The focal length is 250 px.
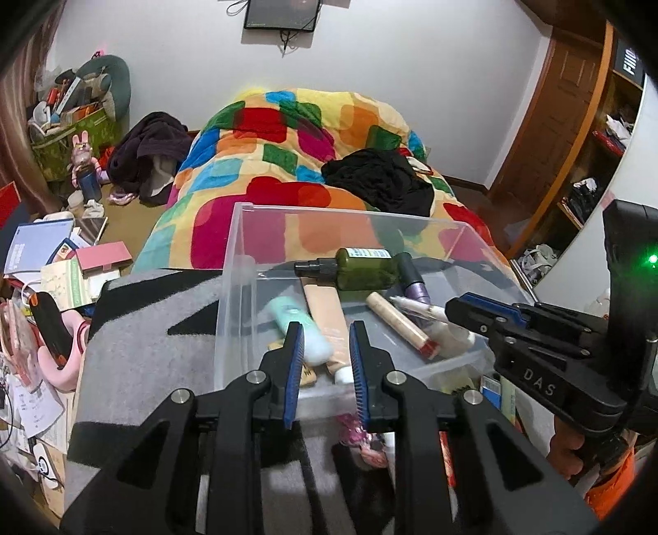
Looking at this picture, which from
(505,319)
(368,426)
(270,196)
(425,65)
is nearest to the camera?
(368,426)

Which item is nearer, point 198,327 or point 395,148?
point 198,327

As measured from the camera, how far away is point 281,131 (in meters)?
0.644

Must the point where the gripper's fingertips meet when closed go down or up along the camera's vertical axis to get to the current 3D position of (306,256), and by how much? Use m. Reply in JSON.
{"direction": "up", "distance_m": 0.044}

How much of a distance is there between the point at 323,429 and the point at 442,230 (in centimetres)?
23.4

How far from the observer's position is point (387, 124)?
776mm

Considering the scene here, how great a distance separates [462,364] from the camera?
0.127m

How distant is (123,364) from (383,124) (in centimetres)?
92.1

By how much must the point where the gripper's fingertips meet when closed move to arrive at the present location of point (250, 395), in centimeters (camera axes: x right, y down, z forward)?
(-2.4, 0.5, -6.4)

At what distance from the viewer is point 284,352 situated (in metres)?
0.093

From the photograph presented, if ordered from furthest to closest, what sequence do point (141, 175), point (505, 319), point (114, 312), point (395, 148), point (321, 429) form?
point (395, 148) → point (141, 175) → point (114, 312) → point (321, 429) → point (505, 319)

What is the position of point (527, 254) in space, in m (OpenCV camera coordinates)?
(1.249, -0.070, 1.231)

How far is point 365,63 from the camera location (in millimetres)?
1218

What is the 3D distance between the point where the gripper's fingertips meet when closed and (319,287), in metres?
0.106

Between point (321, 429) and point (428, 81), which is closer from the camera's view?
point (321, 429)

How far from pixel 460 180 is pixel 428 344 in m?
2.401

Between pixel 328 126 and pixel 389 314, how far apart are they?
0.708 meters

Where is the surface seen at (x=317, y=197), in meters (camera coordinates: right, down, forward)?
(-0.023, -0.127, 0.461)

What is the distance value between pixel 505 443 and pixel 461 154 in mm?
2393

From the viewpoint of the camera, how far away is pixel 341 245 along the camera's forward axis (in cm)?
24.7

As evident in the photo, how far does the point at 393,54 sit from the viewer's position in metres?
1.172

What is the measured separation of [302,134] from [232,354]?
706 mm

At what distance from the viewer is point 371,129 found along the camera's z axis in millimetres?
760

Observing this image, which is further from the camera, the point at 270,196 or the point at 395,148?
the point at 395,148

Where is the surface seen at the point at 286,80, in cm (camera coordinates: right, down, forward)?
(-26.9, -114.7, 124.4)

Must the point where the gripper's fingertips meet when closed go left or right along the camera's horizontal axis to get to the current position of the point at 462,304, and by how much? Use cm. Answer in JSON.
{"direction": "right", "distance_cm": 9.4}

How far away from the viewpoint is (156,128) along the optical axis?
607 mm
